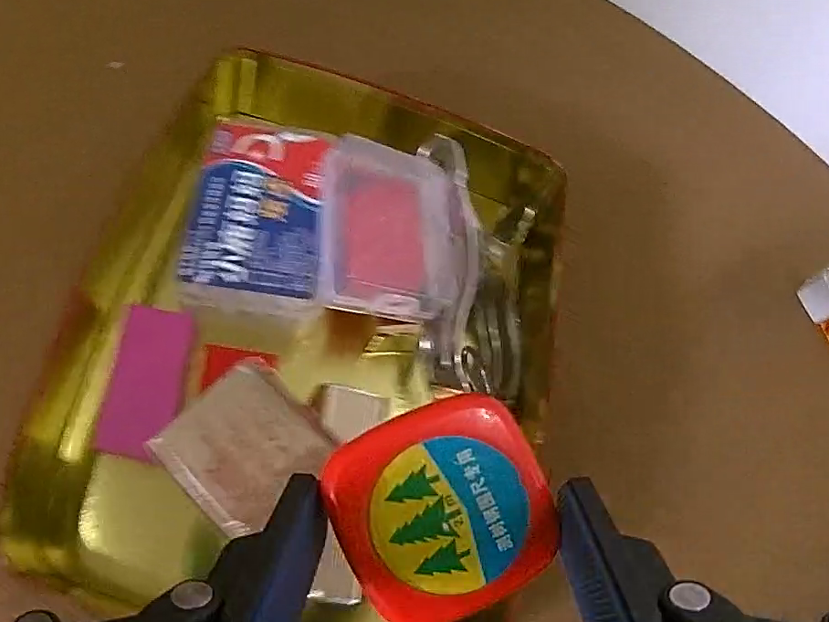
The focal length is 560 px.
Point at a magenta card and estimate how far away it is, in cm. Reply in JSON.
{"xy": [149, 382], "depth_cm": 19.5}
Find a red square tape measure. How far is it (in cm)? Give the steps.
Pixel: (441, 514)
Opposite edges: (345, 558), (540, 465)
Apparent span = sqrt((540 - 345)**2 + (558 - 465)**2) = 216 px
Real span ~ 4.5 cm
Depth = focal length * real span / apparent span = 560 * 4.5 / 216 = 11.7 cm
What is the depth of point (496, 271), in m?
0.26
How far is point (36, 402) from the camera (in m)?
0.16
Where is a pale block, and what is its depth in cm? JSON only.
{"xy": [240, 446], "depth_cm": 15.4}
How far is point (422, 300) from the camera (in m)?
0.23
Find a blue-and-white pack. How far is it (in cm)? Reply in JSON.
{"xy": [254, 245], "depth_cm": 21.1}
